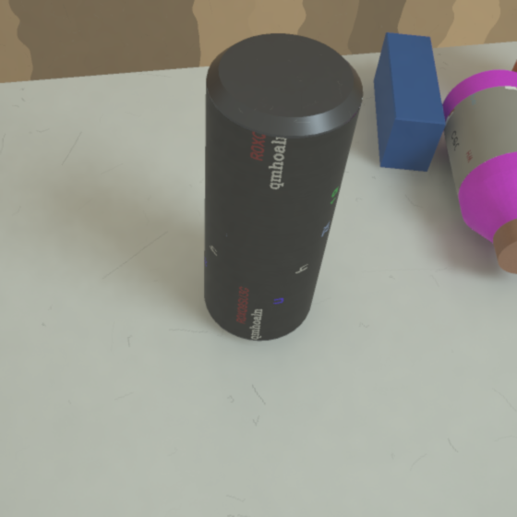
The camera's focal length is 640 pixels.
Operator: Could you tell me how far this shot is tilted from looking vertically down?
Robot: 38°.
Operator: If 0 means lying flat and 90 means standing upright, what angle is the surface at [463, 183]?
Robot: 84°.
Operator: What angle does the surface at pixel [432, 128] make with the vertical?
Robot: 0°.
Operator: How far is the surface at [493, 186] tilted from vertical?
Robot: 34°.
